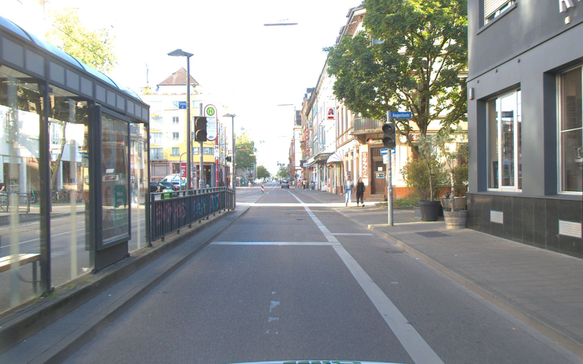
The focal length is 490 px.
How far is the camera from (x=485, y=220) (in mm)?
12675

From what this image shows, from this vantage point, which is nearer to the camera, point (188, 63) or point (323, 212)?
point (188, 63)

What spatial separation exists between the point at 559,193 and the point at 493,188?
277 centimetres

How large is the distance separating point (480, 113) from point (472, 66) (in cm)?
134

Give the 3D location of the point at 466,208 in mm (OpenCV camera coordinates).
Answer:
(4912, 801, 14152)

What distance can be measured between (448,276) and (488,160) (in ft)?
20.2

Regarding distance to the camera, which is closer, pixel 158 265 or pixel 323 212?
pixel 158 265

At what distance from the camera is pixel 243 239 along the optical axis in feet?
40.8

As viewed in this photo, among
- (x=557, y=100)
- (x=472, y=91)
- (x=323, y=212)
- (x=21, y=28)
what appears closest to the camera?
(x=21, y=28)

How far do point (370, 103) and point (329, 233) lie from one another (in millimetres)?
13610

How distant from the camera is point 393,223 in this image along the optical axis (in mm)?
15584

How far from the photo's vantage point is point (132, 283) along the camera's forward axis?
658 cm

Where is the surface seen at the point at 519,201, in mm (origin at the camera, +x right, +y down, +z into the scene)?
(4869, 469, 10676)

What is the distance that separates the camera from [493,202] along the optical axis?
40.7ft

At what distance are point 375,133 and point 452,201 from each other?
1460 centimetres

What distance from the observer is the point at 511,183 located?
1174 cm

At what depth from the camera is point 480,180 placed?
13.0m

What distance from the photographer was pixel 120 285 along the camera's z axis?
6.45 meters

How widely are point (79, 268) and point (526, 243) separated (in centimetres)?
848

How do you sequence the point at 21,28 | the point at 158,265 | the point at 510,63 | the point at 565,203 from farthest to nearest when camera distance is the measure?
the point at 510,63, the point at 565,203, the point at 158,265, the point at 21,28

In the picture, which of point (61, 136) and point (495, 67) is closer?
point (495, 67)

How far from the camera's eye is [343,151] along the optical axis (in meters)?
41.6

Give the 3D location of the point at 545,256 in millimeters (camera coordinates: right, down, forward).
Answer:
(4311, 1285, 8479)
